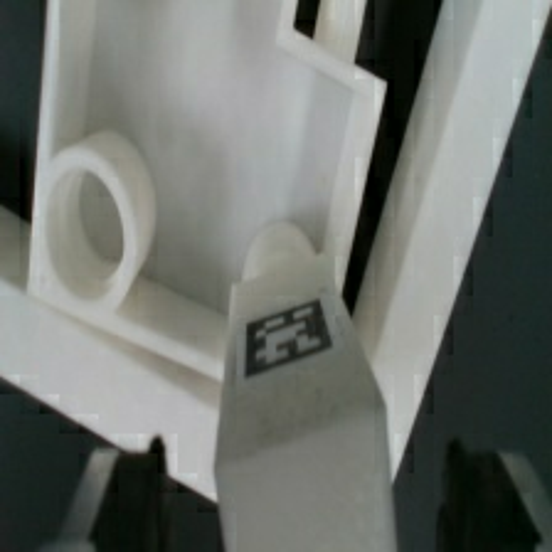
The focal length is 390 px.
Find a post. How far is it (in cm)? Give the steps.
Pixel: (296, 370)
Endpoints: (224, 397), (376, 386)
Size in pixels = √((376 - 224)² + (397 - 386)²) = 152 px
Actual size ≈ 3.1 cm
Distance = focal length · actual size / size in pixels = 390 · 3.1 / 152 = 8.0 cm
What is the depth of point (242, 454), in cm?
6.8
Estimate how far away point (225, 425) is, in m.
0.075
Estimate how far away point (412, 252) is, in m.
0.134
